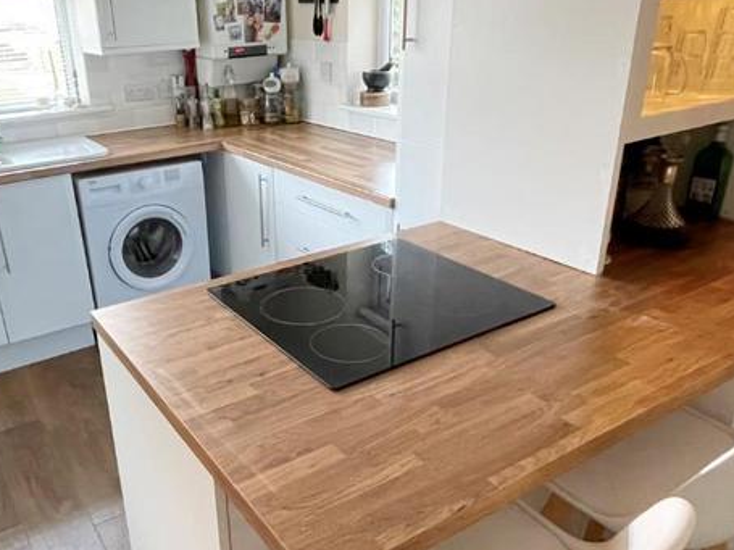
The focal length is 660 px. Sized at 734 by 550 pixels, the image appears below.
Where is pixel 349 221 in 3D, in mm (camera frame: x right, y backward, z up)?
(-86, -2453, 192)

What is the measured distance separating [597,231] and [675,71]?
51 centimetres

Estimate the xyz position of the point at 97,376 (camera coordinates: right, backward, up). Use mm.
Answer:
(-1215, -2797, -456)

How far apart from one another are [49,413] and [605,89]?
229 centimetres

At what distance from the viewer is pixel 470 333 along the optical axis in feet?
4.12

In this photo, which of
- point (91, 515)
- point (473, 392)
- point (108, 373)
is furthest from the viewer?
point (91, 515)

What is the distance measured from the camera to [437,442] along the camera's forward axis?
3.14ft

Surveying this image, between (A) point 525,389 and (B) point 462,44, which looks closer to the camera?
(A) point 525,389

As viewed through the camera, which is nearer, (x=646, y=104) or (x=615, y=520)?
(x=615, y=520)

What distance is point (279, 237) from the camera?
2883 mm

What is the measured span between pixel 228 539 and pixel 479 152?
43.3 inches

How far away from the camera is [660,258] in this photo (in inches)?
63.7

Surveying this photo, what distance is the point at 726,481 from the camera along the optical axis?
3.20 feet

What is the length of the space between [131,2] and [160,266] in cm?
123

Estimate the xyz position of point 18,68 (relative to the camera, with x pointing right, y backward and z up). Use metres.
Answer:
(-1.73, -3.08, 1.02)

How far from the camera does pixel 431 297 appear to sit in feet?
4.59

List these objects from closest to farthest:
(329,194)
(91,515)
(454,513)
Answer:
(454,513) → (91,515) → (329,194)

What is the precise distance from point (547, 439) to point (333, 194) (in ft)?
5.40

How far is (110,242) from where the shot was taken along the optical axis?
2892 mm

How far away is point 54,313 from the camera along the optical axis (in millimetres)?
2814

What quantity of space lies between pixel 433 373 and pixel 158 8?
2.63m

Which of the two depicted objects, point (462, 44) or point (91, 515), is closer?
point (462, 44)

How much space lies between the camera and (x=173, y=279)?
10.4ft
